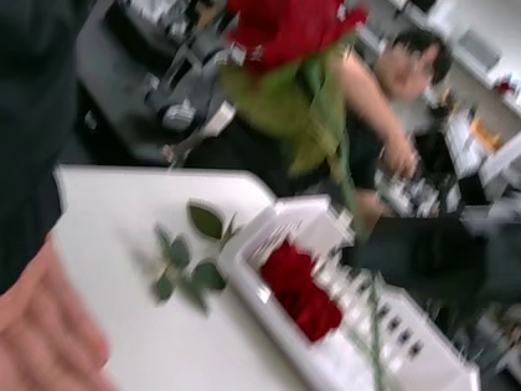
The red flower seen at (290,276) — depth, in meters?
0.651 meters.
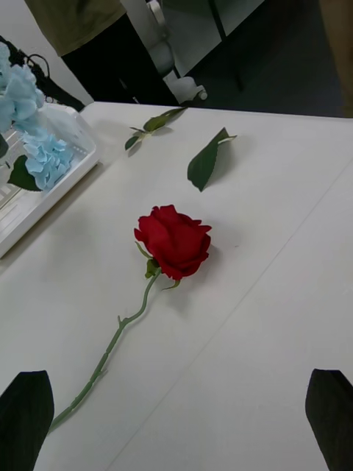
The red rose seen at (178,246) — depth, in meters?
0.311 meters.
